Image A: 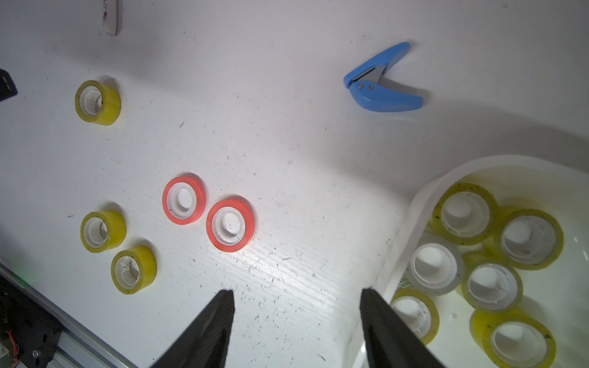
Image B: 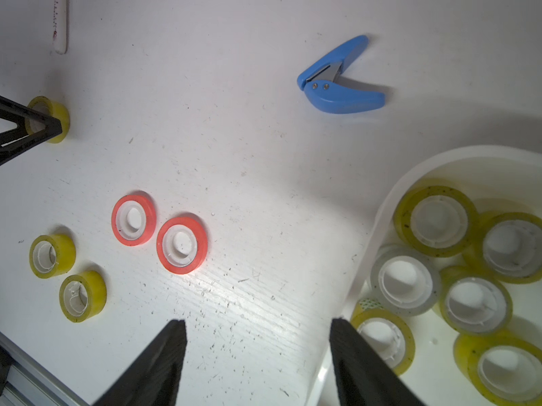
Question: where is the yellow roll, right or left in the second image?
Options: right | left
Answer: left

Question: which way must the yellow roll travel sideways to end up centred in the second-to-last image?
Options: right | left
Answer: right

